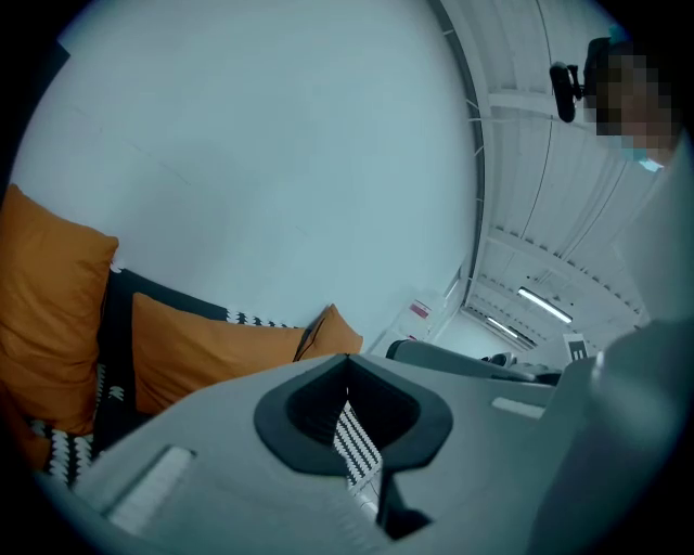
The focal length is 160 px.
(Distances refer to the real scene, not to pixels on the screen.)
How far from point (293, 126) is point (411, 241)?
37.67 inches

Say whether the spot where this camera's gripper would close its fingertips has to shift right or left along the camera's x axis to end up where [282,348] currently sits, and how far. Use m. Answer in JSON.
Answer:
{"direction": "left", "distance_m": 0.225}

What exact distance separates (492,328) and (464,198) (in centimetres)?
518.9

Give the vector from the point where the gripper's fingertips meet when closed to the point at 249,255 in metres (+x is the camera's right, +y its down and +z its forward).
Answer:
(-0.324, -0.117, 0.385)

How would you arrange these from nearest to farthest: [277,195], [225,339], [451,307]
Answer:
[225,339] → [277,195] → [451,307]

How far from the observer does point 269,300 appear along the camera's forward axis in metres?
0.608

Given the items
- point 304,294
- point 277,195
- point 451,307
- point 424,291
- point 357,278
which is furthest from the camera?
point 451,307

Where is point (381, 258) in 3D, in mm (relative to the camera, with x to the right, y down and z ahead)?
(206, -94, 948)

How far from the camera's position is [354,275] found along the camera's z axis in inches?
33.87

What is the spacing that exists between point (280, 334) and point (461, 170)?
1846 mm

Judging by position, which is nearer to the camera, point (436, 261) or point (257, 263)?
point (257, 263)

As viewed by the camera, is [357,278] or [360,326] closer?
[357,278]

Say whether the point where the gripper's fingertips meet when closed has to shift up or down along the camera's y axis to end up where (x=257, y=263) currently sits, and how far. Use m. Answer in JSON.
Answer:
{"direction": "up", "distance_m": 0.089}

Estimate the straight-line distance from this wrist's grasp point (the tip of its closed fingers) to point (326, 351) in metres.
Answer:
0.693

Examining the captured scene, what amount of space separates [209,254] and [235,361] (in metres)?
0.323

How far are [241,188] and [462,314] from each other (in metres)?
6.721

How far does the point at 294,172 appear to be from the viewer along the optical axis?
0.469 m

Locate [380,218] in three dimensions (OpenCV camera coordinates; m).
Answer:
(0.173, -0.286, 0.802)

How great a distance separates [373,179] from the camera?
26.44 inches

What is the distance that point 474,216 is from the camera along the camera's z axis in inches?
73.83

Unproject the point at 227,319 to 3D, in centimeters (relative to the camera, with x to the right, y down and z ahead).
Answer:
(-40.3, 15.3, 47.7)

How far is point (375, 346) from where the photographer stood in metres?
1.421

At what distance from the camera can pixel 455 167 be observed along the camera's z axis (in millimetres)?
1092

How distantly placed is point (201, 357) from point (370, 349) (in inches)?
53.25

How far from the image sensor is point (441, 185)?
1.056m

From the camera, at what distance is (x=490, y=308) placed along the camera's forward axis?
4058 mm
